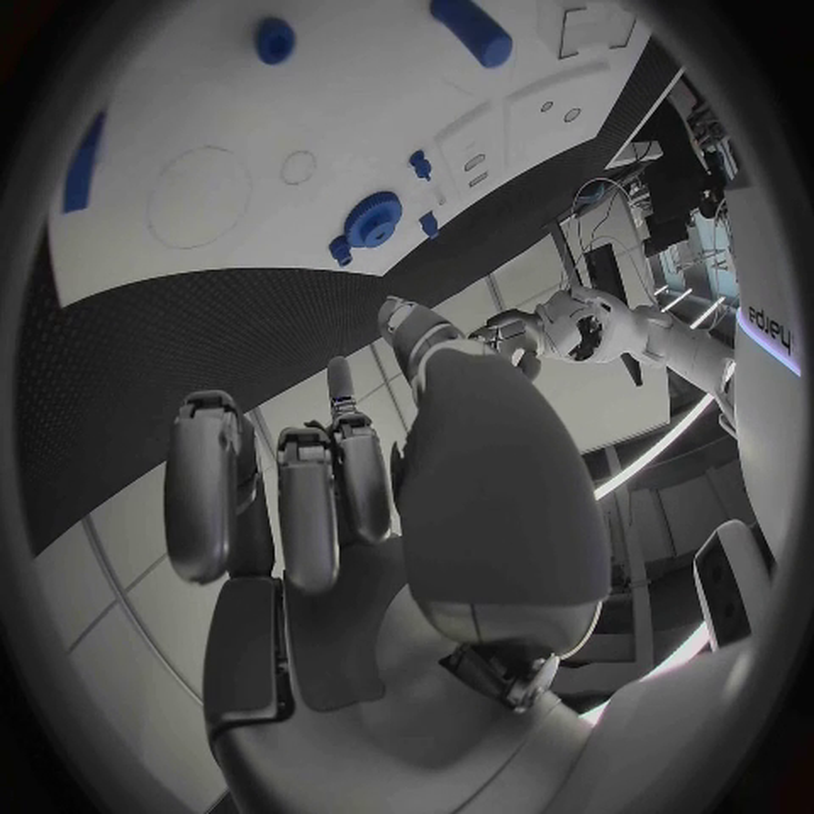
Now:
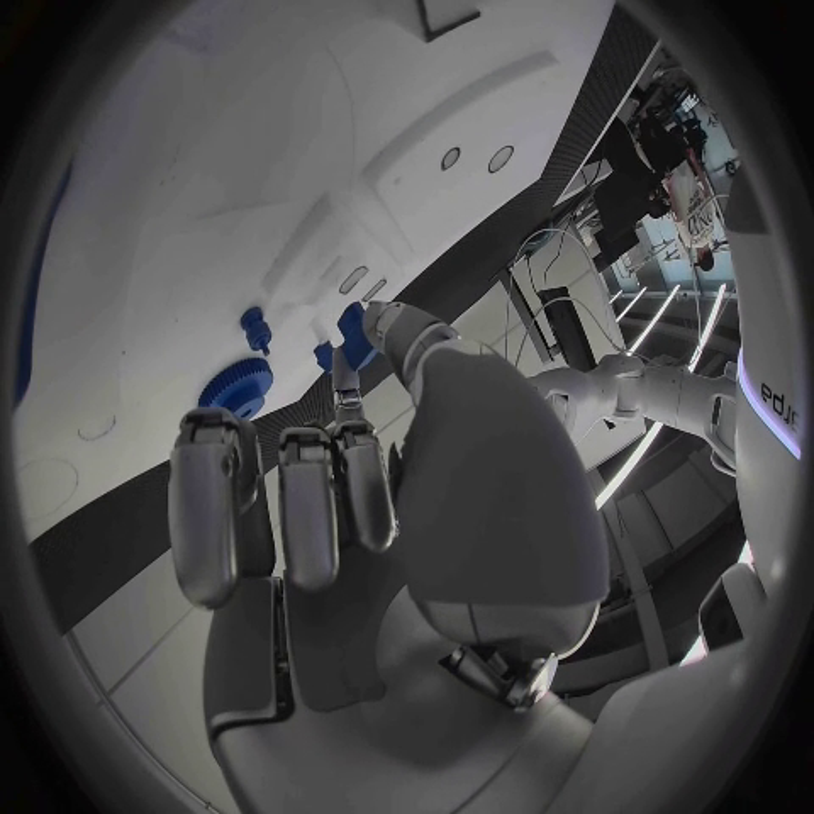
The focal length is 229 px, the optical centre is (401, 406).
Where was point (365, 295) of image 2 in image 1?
[473, 180]
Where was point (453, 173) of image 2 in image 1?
[546, 115]
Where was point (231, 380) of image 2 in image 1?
[383, 199]
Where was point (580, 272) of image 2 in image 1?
[627, 245]
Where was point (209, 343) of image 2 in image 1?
[389, 159]
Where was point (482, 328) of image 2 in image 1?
[526, 277]
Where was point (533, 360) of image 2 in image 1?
hidden
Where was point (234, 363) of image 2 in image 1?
[385, 190]
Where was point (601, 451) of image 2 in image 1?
[624, 422]
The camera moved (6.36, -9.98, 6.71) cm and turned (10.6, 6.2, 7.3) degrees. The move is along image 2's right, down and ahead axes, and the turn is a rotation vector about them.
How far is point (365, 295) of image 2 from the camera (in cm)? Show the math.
Match in image 1: (473, 180)
Lens distortion: too large to triangulate
Estimated depth ≈ 19.2 cm
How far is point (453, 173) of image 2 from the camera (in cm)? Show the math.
Match in image 1: (546, 115)
Lens distortion: too large to triangulate
Estimated depth ≈ 10.7 cm
